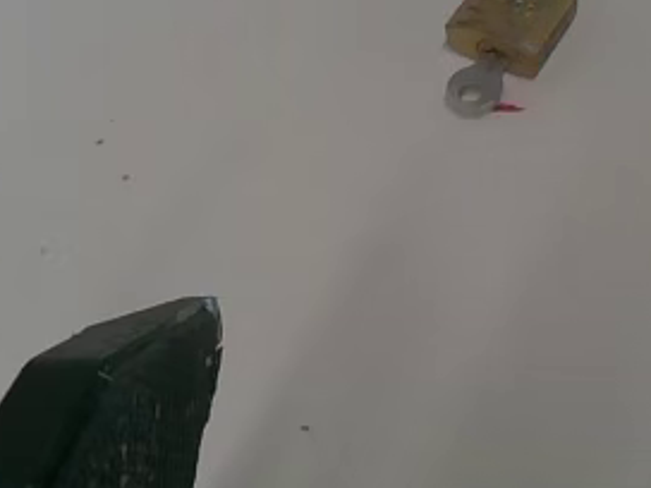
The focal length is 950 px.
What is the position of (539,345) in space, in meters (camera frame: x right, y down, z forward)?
(0.041, 0.019, 0.175)

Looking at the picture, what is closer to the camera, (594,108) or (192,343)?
(192,343)

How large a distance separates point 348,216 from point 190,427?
106mm

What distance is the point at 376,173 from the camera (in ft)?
0.667

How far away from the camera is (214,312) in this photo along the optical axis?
0.107 meters

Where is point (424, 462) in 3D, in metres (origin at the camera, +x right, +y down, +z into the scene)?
(0.018, 0.039, 0.167)

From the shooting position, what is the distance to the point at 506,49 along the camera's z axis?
0.209 metres

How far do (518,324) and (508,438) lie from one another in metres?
0.023

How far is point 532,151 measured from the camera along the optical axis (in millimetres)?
200

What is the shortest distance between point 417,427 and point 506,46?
0.293ft

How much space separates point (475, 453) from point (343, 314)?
38 millimetres

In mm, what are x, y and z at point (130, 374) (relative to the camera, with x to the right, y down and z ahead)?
(-16, 11, 81)

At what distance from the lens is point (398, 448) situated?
170 millimetres

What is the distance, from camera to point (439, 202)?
19.7 cm

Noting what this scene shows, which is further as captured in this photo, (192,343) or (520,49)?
(520,49)

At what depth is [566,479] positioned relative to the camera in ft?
0.526

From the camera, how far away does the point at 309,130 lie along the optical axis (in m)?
0.212

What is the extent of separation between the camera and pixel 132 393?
8.1 cm

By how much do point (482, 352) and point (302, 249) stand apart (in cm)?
4.3

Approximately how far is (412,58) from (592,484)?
0.354 ft
